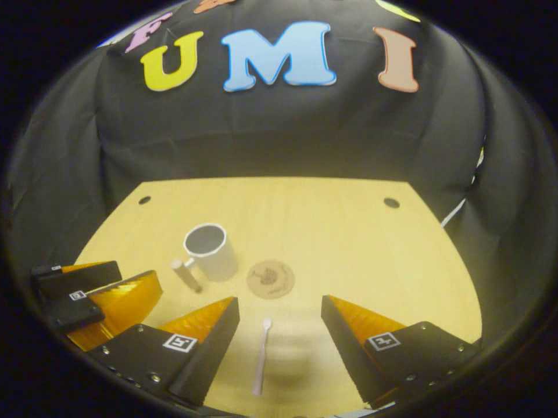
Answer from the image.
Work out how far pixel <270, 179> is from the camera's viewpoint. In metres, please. 0.694
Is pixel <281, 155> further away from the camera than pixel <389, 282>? yes
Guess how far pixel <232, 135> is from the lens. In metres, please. 0.617
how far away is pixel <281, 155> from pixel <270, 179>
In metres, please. 0.108
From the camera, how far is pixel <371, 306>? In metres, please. 0.262
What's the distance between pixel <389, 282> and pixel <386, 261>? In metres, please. 0.056
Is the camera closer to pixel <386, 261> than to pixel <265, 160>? yes
